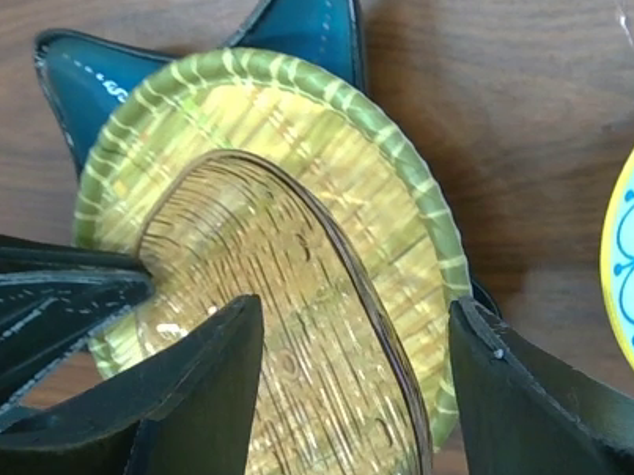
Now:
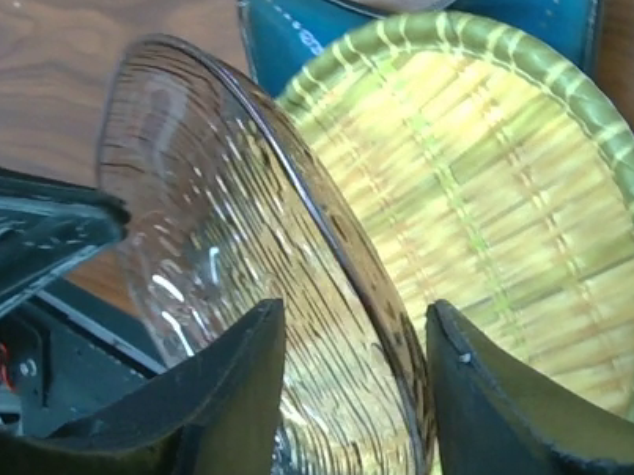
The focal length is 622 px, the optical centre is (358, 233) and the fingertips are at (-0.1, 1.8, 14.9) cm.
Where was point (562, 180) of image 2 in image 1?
[358, 180]
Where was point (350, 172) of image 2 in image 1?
[176, 206]
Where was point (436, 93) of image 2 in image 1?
[238, 122]
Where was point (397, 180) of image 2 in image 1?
[221, 205]
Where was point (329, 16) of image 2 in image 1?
[128, 65]
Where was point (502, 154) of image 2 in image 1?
[305, 167]
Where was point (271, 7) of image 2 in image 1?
[70, 62]
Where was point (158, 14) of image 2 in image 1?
out of view
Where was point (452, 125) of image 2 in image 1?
[258, 147]
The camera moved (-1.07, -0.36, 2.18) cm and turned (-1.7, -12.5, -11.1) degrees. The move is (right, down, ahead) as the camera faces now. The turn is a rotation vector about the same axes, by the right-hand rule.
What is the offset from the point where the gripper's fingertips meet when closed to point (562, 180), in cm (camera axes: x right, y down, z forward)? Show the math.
Same point in image 1: (358, 180)
Lens distortion: small
Without the rotation = (358, 180) rotated by (1.7, 12.5, 11.1) degrees = (508, 174)
Shift in x = 508 - 562 = -54 px
Pixels from centre = 508 - 358 = 150 px
Depth = (focal length * move right - pixels from centre * move ahead) / shift = (622 * (-1.07) - 150 * 2.18) / (-54) = (-665.54 - 327) / (-54) = -992.54 / (-54) = 18.4 cm
Right of the camera = (x - centre x) * depth / focal length = (562 - 358) * 18.4 / 622 = 6.0 cm
Down from the camera = (y - centre y) * depth / focal length = (180 - 233) * 18.4 / 622 = -1.6 cm
From the fingertips = (right, down, depth) - fingertips = (6.0, -1.6, 18.4) - (-0.1, 1.8, 14.9) = (6.1, -3.4, 3.5) cm
Between the fingers? no
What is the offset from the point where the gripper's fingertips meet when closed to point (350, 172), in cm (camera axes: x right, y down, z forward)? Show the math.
Same point in image 1: (176, 206)
Lens distortion: small
Without the rotation = (176, 206) rotated by (1.7, 12.5, 11.1) degrees = (325, 168)
Shift in x = 325 - 350 = -25 px
Pixels from centre = 325 - 358 = -33 px
Depth = (focal length * move right - pixels from centre * move ahead) / shift = (622 * (-1.07) - (-33) * 2.18) / (-25) = (-665.54 - (-71.94)) / (-25) = -593.6 / (-25) = 23.7 cm
Right of the camera = (x - centre x) * depth / focal length = (350 - 358) * 23.7 / 622 = -0.3 cm
Down from the camera = (y - centre y) * depth / focal length = (172 - 233) * 23.7 / 622 = -2.3 cm
From the fingertips = (right, down, depth) - fingertips = (-0.3, -2.3, 23.7) - (-0.1, 1.8, 14.9) = (-0.2, -4.1, 8.8) cm
Between the fingers? no
